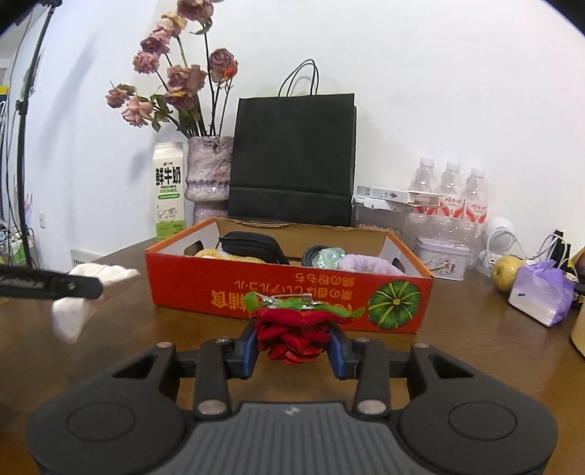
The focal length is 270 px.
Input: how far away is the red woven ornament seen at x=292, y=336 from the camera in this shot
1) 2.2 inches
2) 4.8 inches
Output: 2
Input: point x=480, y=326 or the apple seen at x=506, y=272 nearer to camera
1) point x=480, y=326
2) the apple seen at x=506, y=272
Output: 1
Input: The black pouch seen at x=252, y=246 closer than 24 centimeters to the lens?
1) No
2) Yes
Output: 1
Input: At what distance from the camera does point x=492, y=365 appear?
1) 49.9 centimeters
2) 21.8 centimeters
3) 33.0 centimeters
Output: 2
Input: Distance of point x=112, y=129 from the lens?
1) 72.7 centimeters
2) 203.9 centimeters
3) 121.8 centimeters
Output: 1
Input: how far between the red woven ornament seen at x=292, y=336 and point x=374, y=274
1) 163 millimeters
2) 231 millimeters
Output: 1
